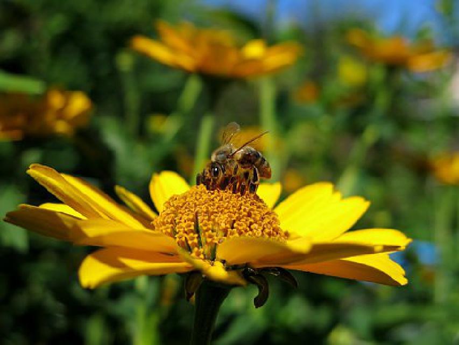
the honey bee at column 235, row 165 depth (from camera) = 18.1 cm
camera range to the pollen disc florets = 16.3 cm
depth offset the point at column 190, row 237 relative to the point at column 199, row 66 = -9.5 cm
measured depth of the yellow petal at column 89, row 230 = 13.8 cm
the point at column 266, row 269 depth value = 15.4 cm
